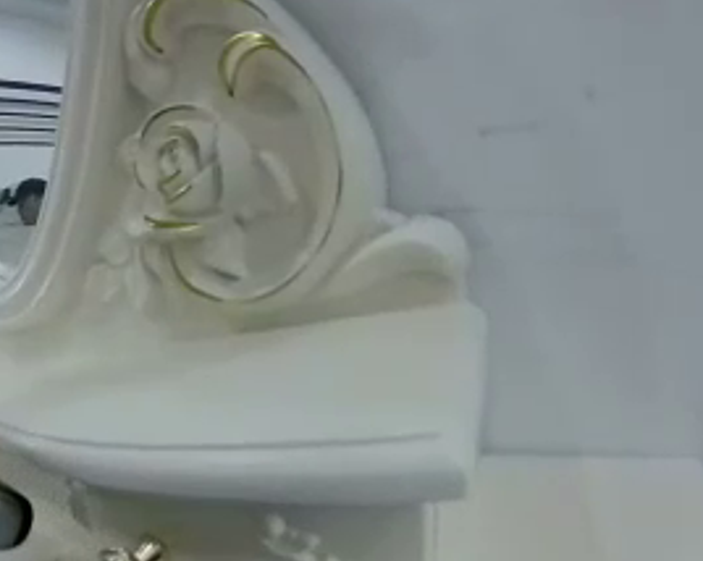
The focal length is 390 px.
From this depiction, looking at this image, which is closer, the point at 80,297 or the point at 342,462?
the point at 342,462

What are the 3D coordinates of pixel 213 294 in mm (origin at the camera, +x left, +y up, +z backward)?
(77, -6, -221)

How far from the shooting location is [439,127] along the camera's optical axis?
208 millimetres

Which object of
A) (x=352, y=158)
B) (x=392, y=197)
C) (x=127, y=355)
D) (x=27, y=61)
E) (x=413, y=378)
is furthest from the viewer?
(x=27, y=61)

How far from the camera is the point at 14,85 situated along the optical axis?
2903 mm

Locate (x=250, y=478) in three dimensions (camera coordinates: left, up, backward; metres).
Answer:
(0.018, -0.038, -0.069)

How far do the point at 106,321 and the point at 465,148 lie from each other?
0.26 metres

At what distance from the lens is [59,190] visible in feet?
0.78

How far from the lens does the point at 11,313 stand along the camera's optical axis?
29.3 centimetres

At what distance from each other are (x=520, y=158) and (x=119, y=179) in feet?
0.75

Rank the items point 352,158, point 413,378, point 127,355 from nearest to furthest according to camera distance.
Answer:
point 413,378, point 352,158, point 127,355

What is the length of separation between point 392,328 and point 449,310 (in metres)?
0.03

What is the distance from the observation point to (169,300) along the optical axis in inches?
9.32

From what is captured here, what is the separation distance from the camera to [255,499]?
0.228 ft

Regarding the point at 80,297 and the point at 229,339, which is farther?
the point at 80,297

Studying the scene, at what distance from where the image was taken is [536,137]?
194mm

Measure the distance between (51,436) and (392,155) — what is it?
0.661 feet

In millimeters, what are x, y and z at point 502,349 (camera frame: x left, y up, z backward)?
(-79, -33, -213)

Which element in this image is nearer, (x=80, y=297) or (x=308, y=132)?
(x=308, y=132)

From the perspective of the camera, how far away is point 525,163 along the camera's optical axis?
0.647ft

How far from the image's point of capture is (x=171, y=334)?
24.2cm

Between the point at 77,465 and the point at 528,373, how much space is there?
20.9cm

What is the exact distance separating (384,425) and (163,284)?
7.93 inches
